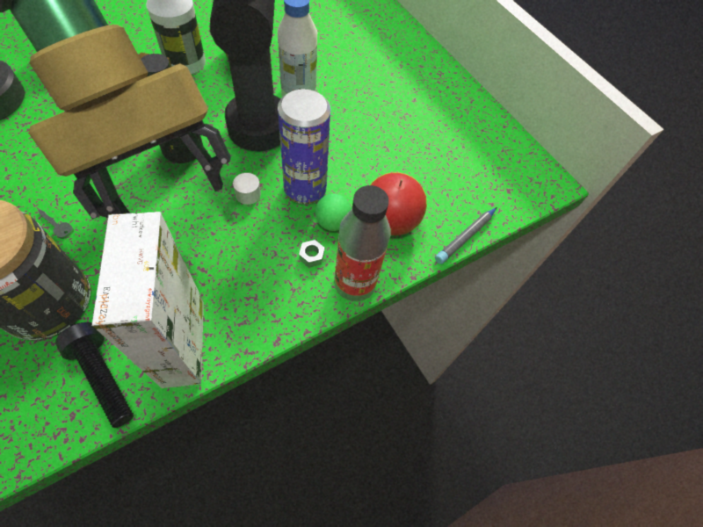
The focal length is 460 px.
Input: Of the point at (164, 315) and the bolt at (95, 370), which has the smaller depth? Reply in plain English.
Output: Out of the point at (164, 315) and the bolt at (95, 370), closest to the camera is the point at (164, 315).
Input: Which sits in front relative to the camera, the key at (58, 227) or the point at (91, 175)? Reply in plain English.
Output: In the comparison between the key at (58, 227) and the point at (91, 175), the closer to the camera is the point at (91, 175).
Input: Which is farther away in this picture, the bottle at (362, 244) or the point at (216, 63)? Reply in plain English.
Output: Between the bottle at (362, 244) and the point at (216, 63), the one lying at greater depth is the point at (216, 63).
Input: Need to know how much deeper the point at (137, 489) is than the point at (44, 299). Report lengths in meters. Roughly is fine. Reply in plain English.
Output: The depth of the point at (137, 489) exceeds that of the point at (44, 299) by 0.81 meters.
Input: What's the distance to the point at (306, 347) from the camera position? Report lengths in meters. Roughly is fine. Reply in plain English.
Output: The distance from the camera to the point at (306, 347) is 0.49 meters.
